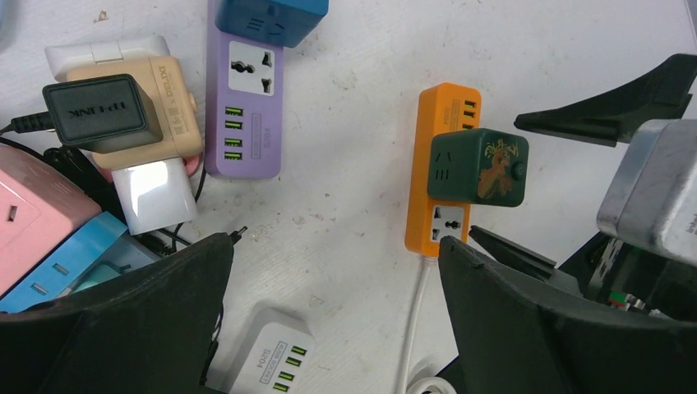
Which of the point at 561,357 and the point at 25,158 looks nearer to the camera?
the point at 561,357

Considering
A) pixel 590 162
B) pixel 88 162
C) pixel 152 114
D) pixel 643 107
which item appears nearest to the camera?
pixel 643 107

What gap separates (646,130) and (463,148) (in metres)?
0.16

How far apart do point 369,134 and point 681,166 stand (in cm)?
24.5

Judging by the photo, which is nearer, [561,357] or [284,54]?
[561,357]

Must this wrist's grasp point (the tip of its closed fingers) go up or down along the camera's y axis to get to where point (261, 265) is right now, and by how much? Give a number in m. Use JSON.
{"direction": "down", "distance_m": 0.037}

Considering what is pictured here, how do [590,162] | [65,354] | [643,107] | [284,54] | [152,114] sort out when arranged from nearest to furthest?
[65,354] → [643,107] → [152,114] → [284,54] → [590,162]

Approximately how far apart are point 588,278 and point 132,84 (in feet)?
1.68

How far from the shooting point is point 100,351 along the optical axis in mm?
71

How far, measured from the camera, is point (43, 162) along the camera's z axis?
0.21 m

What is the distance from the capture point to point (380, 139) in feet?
1.09

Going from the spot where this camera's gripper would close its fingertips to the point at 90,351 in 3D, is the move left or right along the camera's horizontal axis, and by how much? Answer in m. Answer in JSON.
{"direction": "left", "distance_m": 0.045}

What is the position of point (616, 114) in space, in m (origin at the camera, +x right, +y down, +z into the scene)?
(0.138, -0.045, 0.180)

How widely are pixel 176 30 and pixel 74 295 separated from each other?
248mm

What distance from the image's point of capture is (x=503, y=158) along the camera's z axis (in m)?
0.27

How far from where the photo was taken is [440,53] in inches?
13.80

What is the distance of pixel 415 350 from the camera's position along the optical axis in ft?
1.17

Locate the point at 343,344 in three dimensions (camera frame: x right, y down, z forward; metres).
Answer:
(-0.002, 0.133, 0.329)

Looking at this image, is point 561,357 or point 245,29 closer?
point 561,357

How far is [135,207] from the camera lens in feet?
0.72

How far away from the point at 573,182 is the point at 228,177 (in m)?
0.39

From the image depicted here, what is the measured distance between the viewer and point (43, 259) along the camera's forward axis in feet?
0.57

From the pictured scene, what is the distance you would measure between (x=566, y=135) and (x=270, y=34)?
0.677 ft

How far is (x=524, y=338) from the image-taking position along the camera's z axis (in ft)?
0.25

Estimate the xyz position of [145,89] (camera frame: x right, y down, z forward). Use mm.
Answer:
(-113, -63, 198)

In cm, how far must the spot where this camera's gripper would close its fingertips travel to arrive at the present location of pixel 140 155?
13.1

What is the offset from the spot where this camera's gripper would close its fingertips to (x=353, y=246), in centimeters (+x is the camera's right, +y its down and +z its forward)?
(1.1, 2.5, 17.9)
